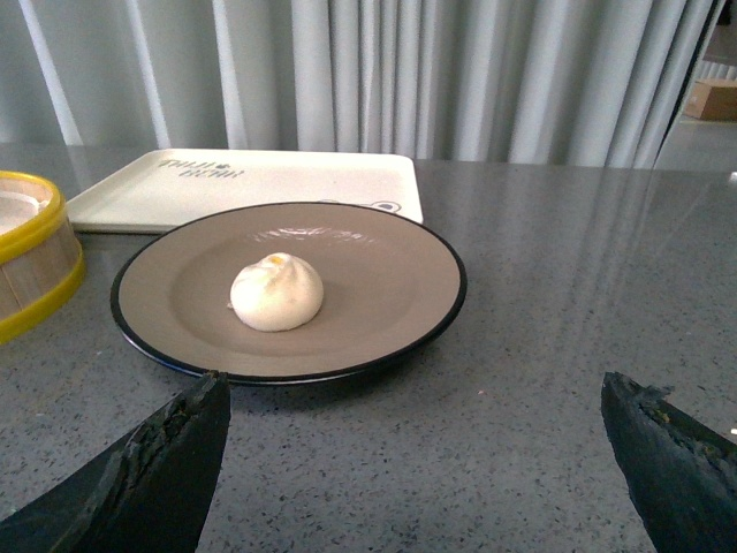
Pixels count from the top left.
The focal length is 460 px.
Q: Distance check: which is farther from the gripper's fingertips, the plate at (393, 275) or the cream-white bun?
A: The plate.
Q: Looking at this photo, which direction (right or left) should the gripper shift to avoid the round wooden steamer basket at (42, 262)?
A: Right.
